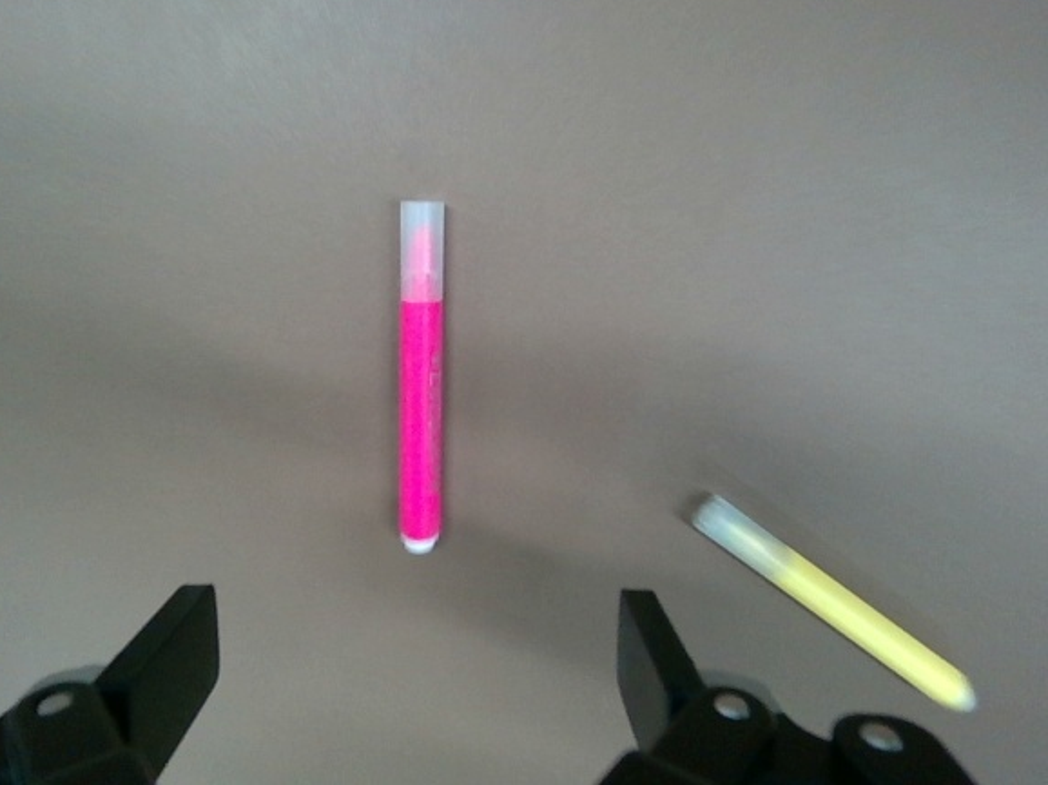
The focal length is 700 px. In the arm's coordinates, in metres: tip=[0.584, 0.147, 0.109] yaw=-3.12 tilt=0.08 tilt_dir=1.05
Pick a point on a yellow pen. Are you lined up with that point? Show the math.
Yellow pen: at (831, 604)
Where the gripper would land: (454, 452)
Gap right in the picture ≈ 0.146 m
Gap up in the picture ≈ -0.059 m
Picture right, in the arm's axes = (cos(yaw), sin(yaw)) = (cos(-3.12), sin(-3.12)) = (-1.000, -0.022)
Picture up, in the arm's axes = (-sin(yaw), cos(yaw)) = (0.022, -1.000)
Move = gap right × picture right + gap up × picture up = 0.146 × (-1.000, -0.022) + (-0.059) × (0.022, -1.000) = (-0.147, 0.056) m
Goal = tip + move = (0.584, 0.147) + (-0.147, 0.056) = (0.437, 0.203) m
Length of the move = √((-0.147)² + 0.056²) = 0.157 m
Lined up (within 0.02 m)? 0.157 ≥ 0.02, so no
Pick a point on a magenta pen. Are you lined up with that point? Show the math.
Magenta pen: at (419, 376)
Where the gripper would land: (454, 452)
Gap right in the picture ≈ -0.011 m
Gap up in the picture ≈ 0.033 m
Picture right, in the arm's axes = (cos(yaw), sin(yaw)) = (cos(-3.12), sin(-3.12)) = (-1.000, -0.022)
Picture up, in the arm's axes = (-sin(yaw), cos(yaw)) = (0.022, -1.000)
Move = gap right × picture right + gap up × picture up = -0.011 × (-1.000, -0.022) + 0.033 × (0.022, -1.000) = (0.012, -0.033) m
Goal = tip + move = (0.584, 0.147) + (0.012, -0.033) = (0.596, 0.114) m
Length of the move = √(0.012² + (-0.033)²) = 0.035 m
Lined up (within 0.02 m)? 0.035 ≥ 0.02, so no
